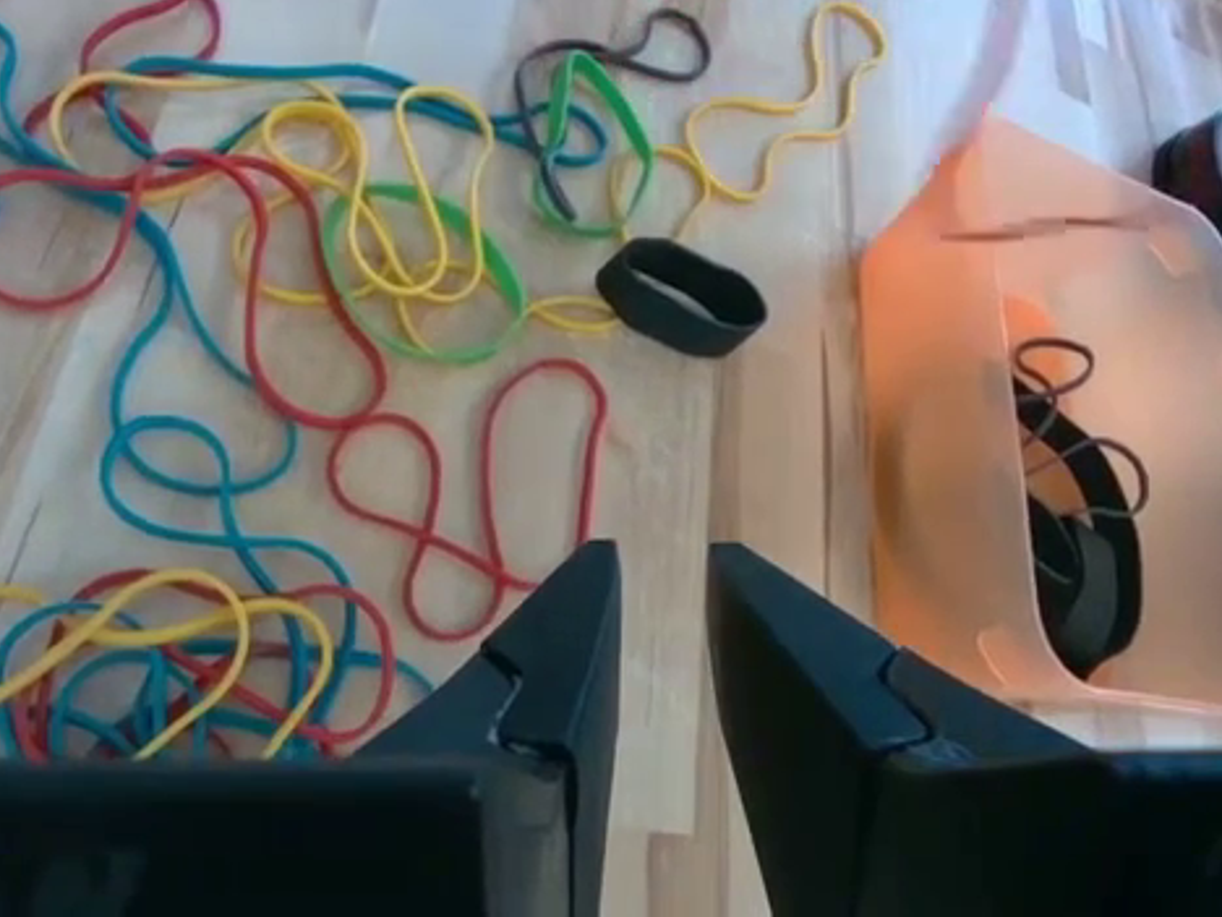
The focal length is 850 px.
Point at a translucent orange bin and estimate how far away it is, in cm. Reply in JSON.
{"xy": [1118, 288], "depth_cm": 33.9}
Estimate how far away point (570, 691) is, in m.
0.07
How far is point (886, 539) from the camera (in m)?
0.28
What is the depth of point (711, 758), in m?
0.24
